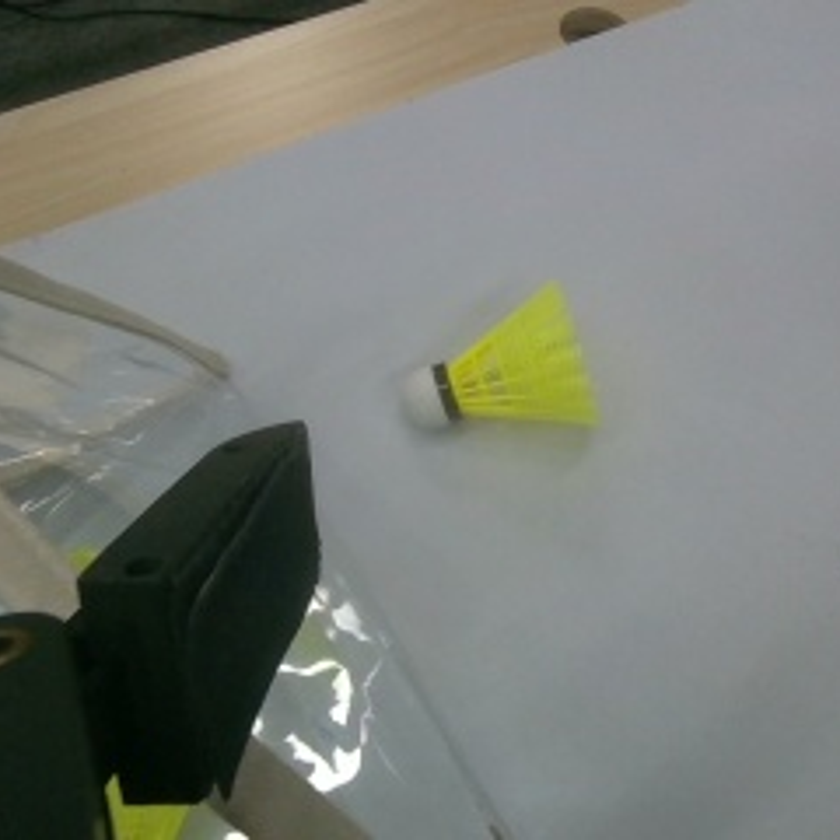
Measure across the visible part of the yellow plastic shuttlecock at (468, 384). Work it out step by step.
Real span: about 7.7 cm
Edges: (406, 403), (580, 352)
Span in pixels = sqrt((580 - 406)^2 + (403 - 352)^2) = 181 px
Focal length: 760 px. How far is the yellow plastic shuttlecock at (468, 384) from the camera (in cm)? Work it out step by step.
Distance = focal length * real span / span in pixels = 760 * 7.7 / 181 = 32.3 cm
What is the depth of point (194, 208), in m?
0.365
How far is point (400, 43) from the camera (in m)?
0.458
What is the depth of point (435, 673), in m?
0.297
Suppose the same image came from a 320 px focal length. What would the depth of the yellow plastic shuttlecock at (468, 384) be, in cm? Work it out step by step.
Distance = focal length * real span / span in pixels = 320 * 7.7 / 181 = 13.6 cm
